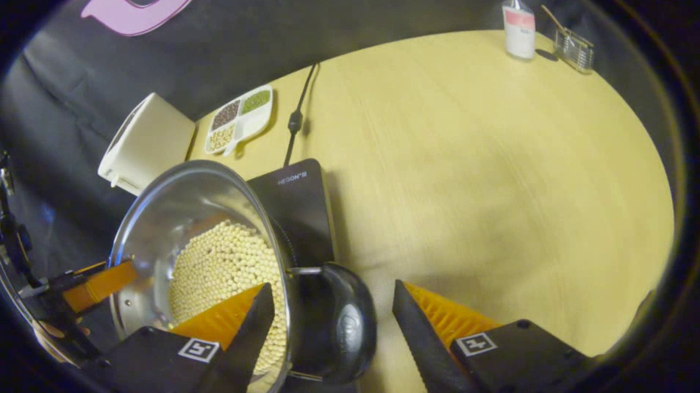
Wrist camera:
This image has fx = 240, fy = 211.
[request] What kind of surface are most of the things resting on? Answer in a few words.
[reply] A light wood-look tabletop
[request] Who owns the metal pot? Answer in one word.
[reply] Unknown
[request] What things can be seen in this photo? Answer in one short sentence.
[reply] There is a metal pot of pale round beans, a black cooktop, a divided white dish, a white container, a bottle with a pink and white look, a small wire basket, a cable and black and orange gripper fingers.
[request] what's the gap in depth from point 506,175 to point 257,167
[centimeters] Answer in JSON.
[reply] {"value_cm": 11.1}
